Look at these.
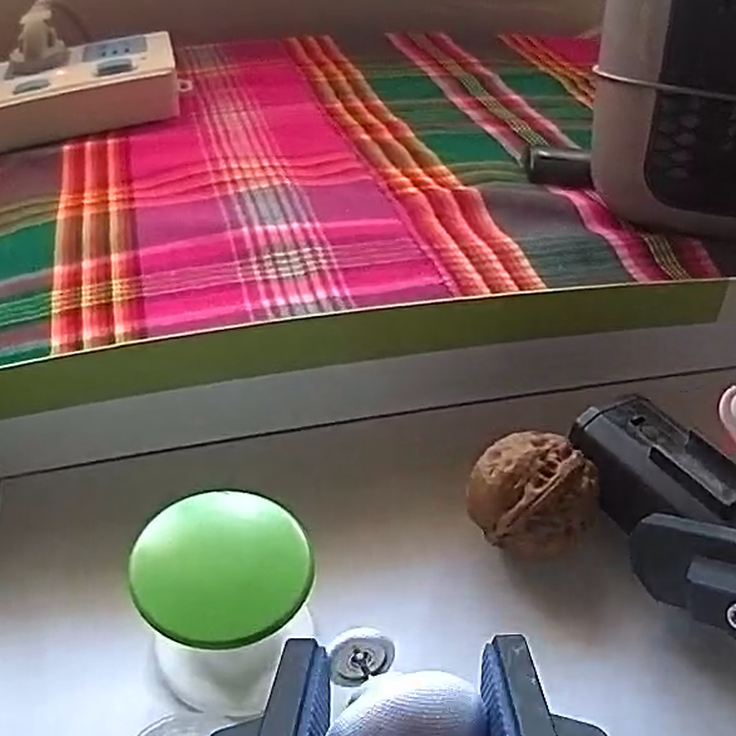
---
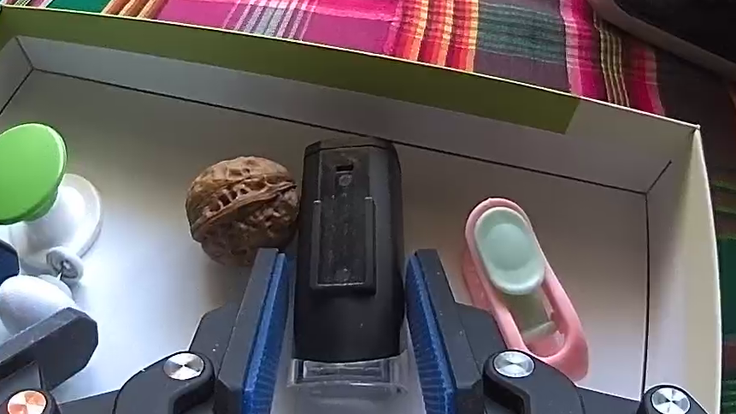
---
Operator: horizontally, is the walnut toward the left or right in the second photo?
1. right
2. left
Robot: 2
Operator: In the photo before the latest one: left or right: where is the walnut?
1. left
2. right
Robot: 2
